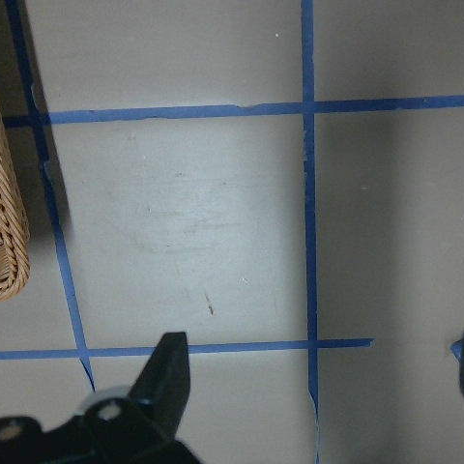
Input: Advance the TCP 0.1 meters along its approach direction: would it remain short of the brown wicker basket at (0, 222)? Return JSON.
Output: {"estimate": true}
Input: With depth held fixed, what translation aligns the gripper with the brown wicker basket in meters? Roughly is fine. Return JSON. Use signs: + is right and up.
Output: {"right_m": -0.25, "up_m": 0.00}
